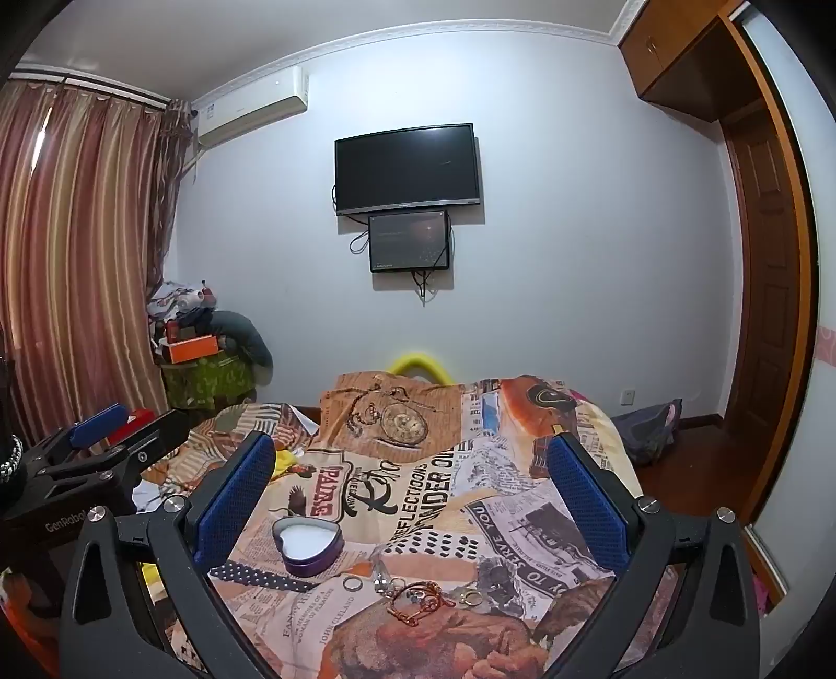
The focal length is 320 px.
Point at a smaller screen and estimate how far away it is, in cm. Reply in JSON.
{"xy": [409, 241], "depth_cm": 151.8}
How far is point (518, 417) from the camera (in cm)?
85.7
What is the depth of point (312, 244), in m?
1.698
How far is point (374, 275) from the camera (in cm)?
166.9
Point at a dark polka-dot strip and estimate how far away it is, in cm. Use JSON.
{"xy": [256, 577], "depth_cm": 31.4}
